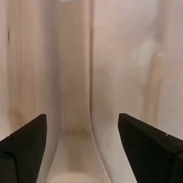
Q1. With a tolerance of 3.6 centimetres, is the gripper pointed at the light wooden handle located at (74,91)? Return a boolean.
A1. true

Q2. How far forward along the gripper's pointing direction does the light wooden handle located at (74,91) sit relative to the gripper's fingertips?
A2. 17 millimetres

